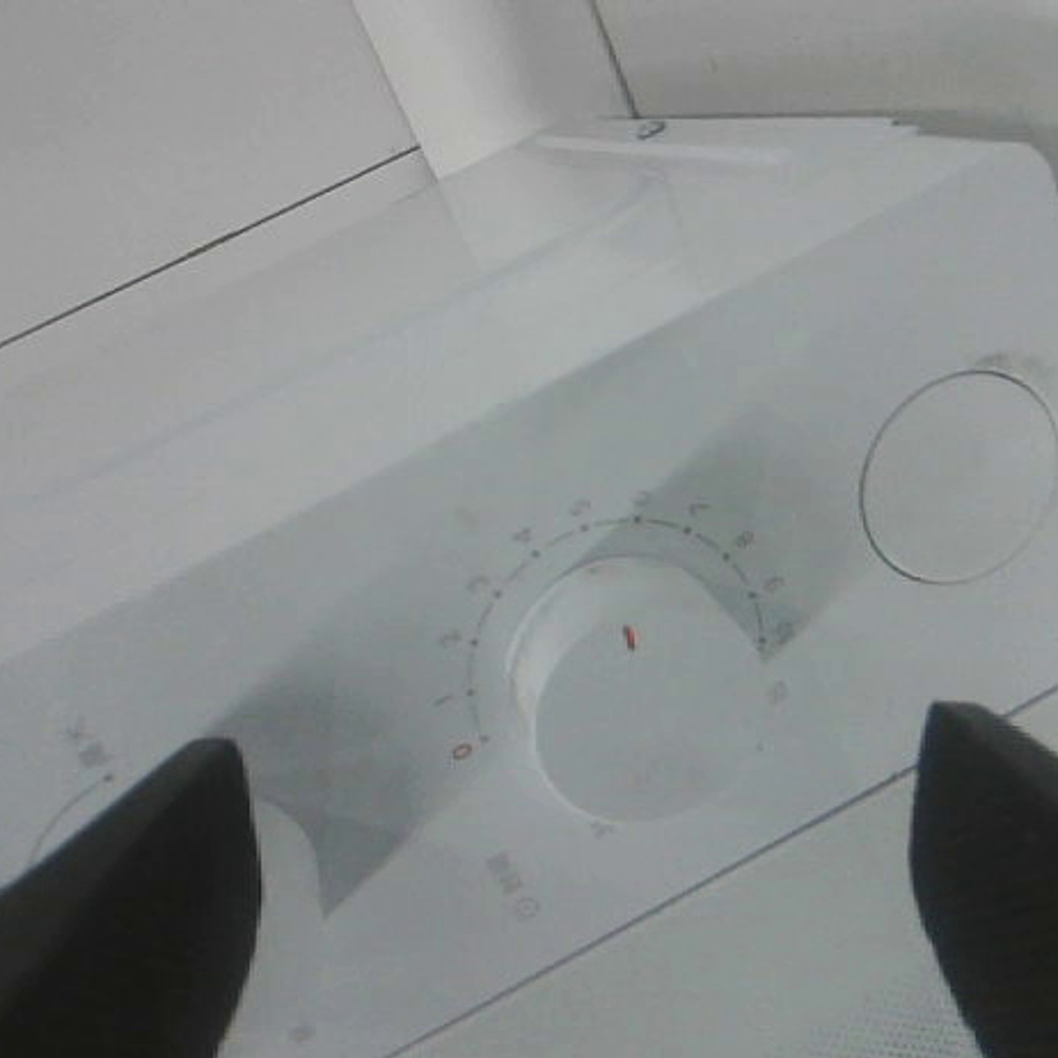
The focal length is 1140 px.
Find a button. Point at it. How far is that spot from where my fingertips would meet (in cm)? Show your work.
Where the fingertips would meet: at (555, 806), depth: about 12.0 cm
Button: at (958, 479), depth: about 18.3 cm
Ahead = object depth - fingertip depth = 18.3 - 12.0 = 6.3 cm
Right of the fingertips: about 6.4 cm
Down from the fingertips: about -3.6 cm
Distance = sqrt(ahead^2 + right^2 + down^2) = sqrt(6.3^2 + 6.4^2 + (-3.6)^2) = 9.7 cm
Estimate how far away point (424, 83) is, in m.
0.667
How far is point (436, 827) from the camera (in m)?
0.177
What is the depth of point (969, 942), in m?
0.104
